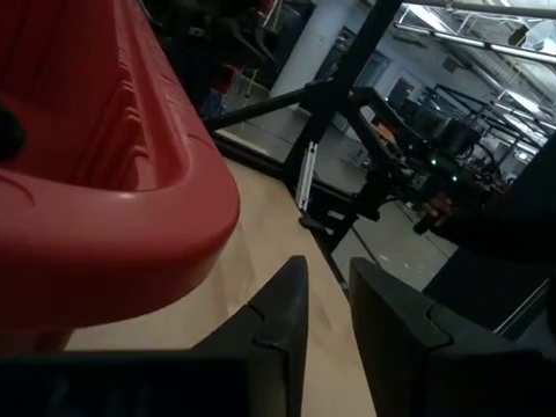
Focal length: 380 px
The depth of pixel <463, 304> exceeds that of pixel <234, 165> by 138.8 centimeters.
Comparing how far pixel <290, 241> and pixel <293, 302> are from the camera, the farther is pixel <290, 241>.
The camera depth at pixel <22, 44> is 44.6 centimeters.
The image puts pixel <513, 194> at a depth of 209.3 centimeters.
